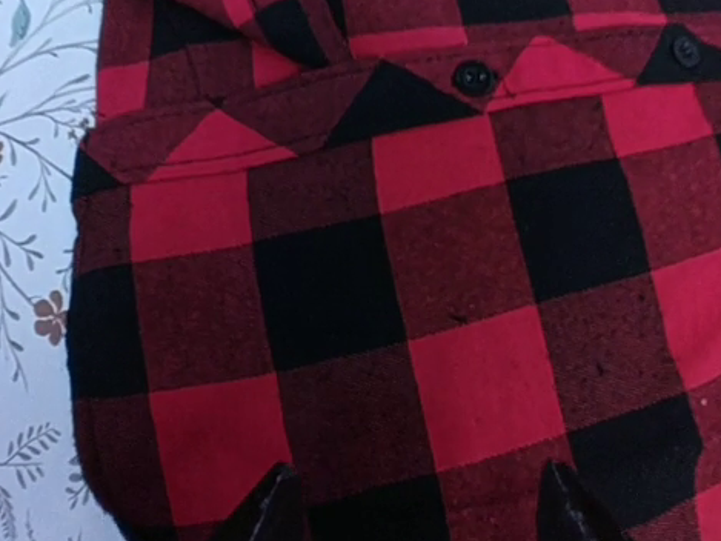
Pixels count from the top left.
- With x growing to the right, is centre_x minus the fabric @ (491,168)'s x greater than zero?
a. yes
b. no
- b. no
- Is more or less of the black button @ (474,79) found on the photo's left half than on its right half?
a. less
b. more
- a. less
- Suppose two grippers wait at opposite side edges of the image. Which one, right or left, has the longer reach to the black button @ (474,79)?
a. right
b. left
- b. left
